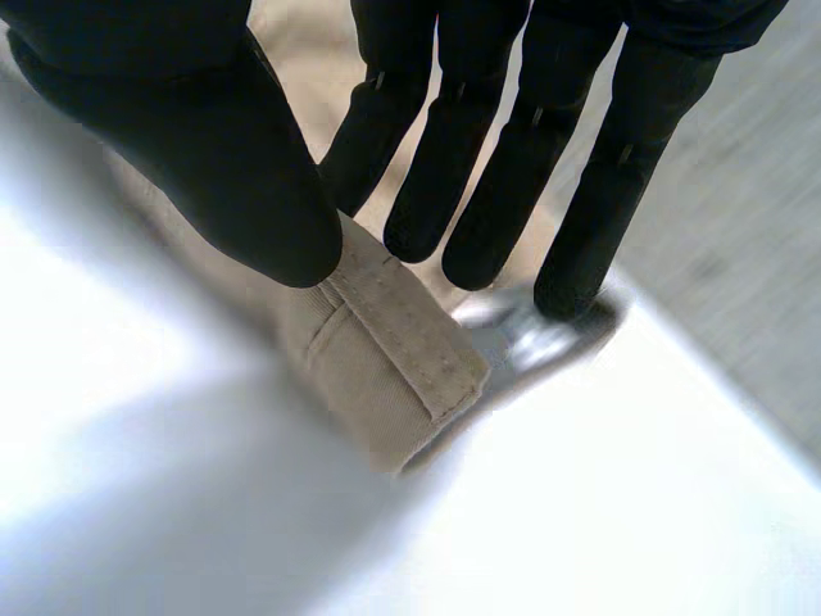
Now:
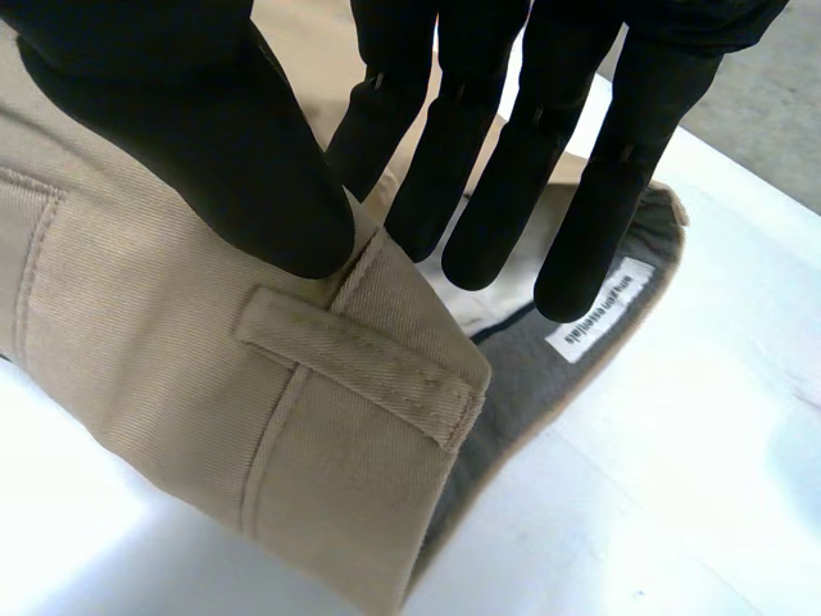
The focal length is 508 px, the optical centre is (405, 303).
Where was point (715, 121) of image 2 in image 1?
[702, 326]
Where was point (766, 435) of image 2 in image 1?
out of view
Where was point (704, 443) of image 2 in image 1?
out of view
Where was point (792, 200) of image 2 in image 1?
[771, 432]
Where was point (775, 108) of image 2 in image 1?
[765, 331]
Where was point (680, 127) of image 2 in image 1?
[665, 322]
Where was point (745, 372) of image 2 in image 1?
out of view
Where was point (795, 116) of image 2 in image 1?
[785, 344]
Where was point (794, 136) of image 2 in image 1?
[781, 365]
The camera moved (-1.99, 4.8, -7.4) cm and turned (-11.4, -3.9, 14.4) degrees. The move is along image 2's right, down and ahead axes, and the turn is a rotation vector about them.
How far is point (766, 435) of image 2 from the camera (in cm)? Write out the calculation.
Same point in image 1: out of view, so can't triangulate
Depth by eye ≈ 26.1 cm
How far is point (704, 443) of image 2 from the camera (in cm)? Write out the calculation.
Same point in image 1: out of view, so can't triangulate
Depth by eye ≈ 24.5 cm
